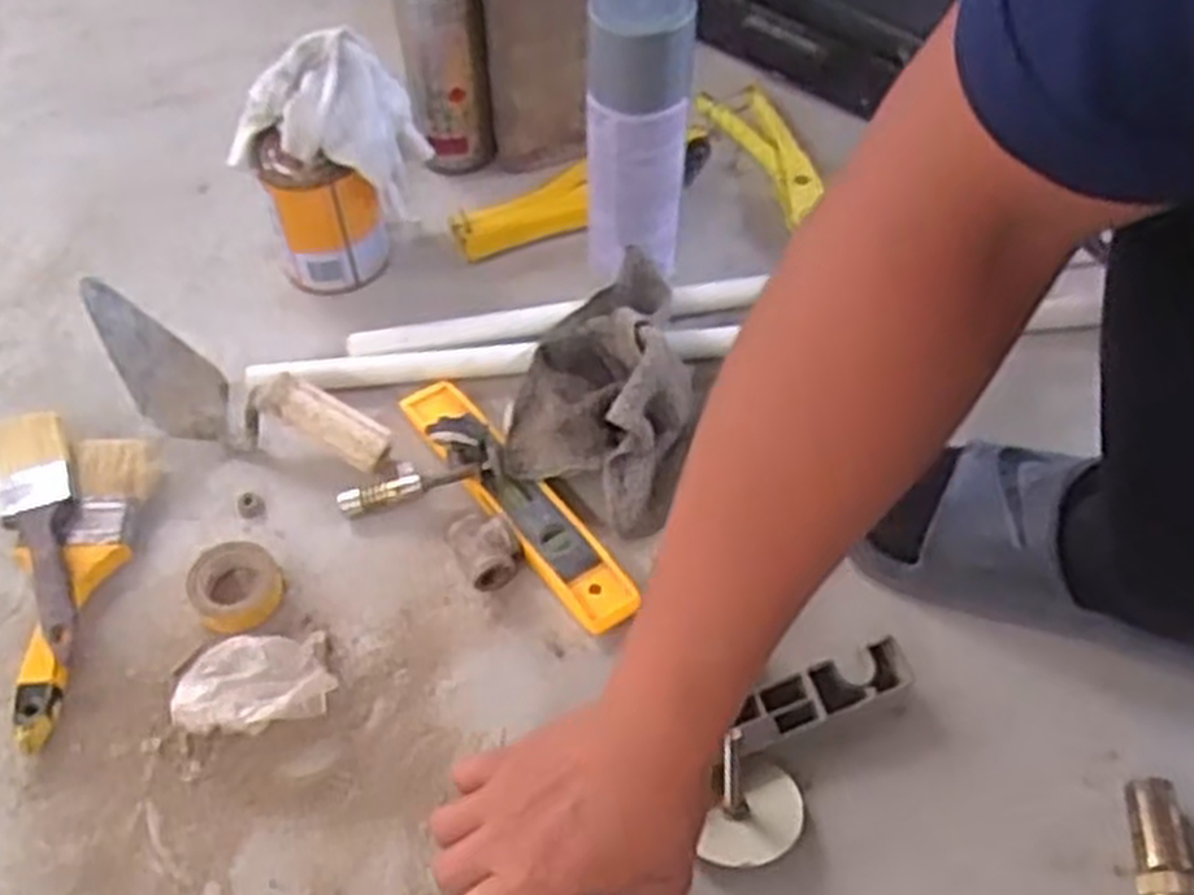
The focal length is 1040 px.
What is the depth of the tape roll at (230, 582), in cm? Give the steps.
Endpoints: (186, 586), (286, 586)
Physical size ≈ 6.2 cm
Size in the image = 286 − 186 = 100 px
Distance = focal length × physical size / size in the image = 1040 × 6.2 / 100 = 64.5 cm
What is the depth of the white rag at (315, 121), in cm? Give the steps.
Endpoints: (248, 91), (435, 154)
Physical size ≈ 13.7 cm
Size in the image = √((435 − 248)² + (154 − 91)²) = 197 px
Distance = focal length × physical size / size in the image = 1040 × 13.7 / 197 = 72.3 cm
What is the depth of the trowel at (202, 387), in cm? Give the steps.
Endpoints: (86, 310), (391, 460)
Physical size ≈ 22.7 cm
Size in the image = √((391 − 86)² + (460 − 310)²) = 340 px
Distance = focal length × physical size / size in the image = 1040 × 22.7 / 340 = 69.4 cm
